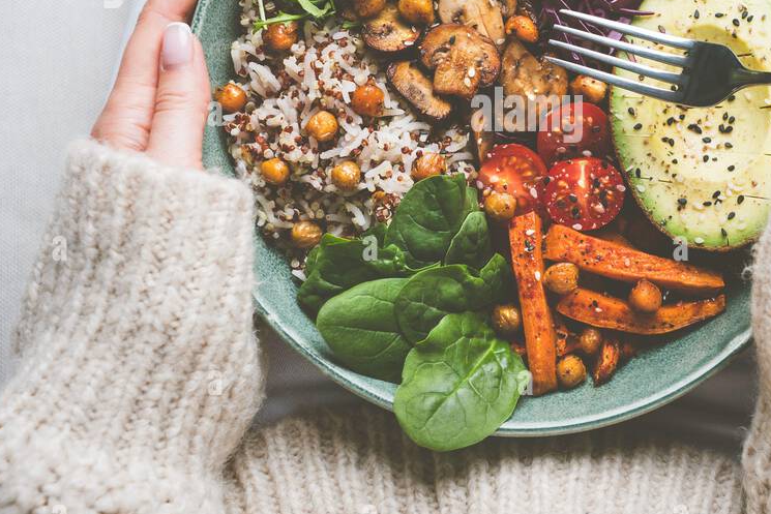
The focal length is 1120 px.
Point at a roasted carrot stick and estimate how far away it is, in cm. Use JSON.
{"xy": [625, 261], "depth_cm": 42.0}
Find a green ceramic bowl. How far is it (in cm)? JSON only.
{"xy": [644, 367], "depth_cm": 42.6}
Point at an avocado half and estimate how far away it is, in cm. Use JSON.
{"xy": [727, 135], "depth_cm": 42.2}
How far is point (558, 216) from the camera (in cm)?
42.5
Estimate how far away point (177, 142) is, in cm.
40.0
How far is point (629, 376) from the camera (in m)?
0.425
